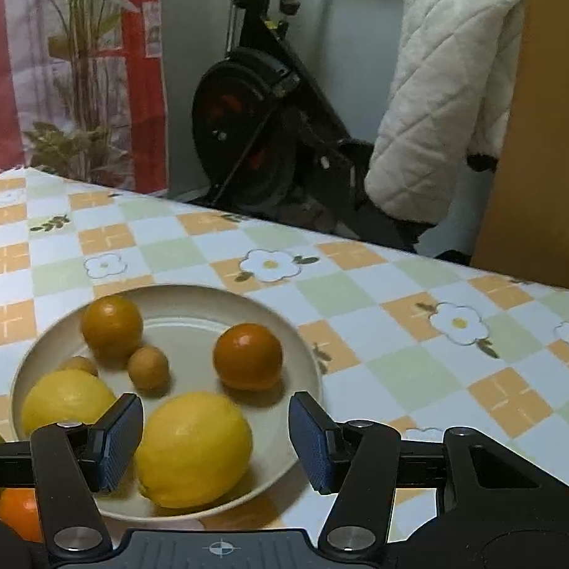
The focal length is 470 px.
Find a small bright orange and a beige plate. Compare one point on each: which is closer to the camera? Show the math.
Small bright orange: pixel (245, 352), depth: about 28.4 cm
Beige plate: pixel (183, 318), depth: about 35.4 cm
Compare the depths: 28.4 < 35.4
Answer: small bright orange
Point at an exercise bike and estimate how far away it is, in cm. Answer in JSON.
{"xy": [269, 135], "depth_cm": 123.0}
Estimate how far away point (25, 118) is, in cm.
94.7
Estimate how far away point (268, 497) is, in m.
0.243
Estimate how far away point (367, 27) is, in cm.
114.0
